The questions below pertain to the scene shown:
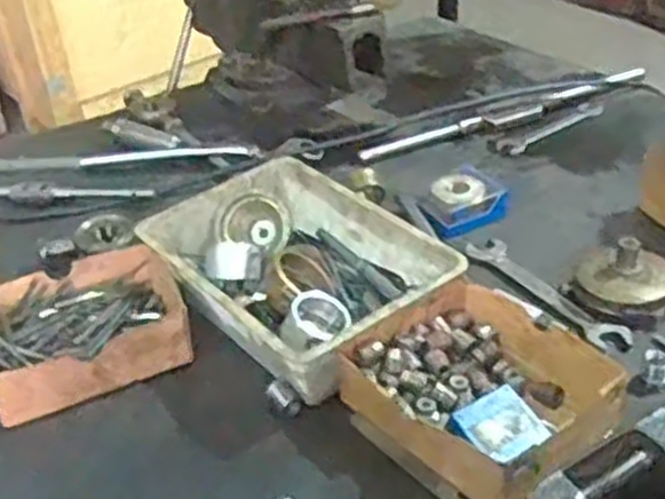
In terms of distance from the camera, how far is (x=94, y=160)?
39.40 inches

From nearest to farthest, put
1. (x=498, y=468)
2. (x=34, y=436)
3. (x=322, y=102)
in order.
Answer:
(x=498, y=468) < (x=34, y=436) < (x=322, y=102)

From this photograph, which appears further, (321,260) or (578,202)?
(578,202)

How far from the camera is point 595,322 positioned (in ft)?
2.350

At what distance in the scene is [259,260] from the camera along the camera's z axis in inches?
28.90

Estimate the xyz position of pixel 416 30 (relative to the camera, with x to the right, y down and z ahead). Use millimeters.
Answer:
(125, -330, 1326)

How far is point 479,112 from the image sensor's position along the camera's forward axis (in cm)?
102.1

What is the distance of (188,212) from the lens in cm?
77.8

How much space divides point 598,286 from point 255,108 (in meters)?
0.531

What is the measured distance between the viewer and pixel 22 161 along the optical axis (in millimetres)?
1024

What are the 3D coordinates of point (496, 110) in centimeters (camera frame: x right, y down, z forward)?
(18.8, -16.0, 102.2)

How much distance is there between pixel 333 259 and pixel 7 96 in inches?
76.67

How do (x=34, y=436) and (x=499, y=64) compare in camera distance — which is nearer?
(x=34, y=436)

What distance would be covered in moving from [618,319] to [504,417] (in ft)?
0.552

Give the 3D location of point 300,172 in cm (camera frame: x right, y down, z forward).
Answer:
(-3.1, -7.3, 82.7)

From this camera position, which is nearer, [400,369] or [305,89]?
[400,369]

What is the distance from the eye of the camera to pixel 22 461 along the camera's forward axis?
62.9 centimetres

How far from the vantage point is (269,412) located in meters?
0.676

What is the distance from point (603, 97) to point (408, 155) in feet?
0.840

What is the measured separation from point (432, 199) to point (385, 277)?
0.138 metres

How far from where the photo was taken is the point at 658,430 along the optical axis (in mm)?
398

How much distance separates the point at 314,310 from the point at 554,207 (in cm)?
31.7

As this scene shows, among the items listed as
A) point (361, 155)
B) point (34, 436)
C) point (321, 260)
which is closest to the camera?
point (34, 436)
